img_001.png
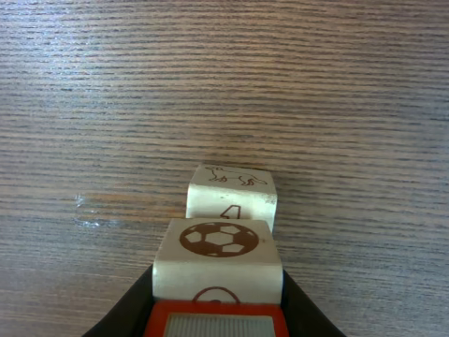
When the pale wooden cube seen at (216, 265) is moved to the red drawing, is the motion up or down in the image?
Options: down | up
up
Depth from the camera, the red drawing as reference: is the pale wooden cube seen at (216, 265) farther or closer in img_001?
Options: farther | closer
closer
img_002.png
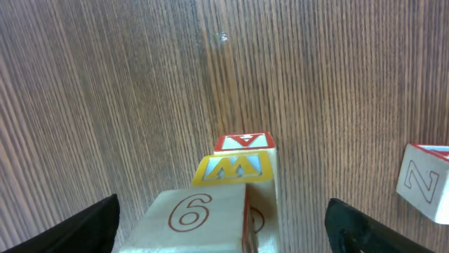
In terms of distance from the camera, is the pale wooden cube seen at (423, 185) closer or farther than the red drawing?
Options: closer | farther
farther
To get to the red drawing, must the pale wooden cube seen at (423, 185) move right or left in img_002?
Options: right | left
left
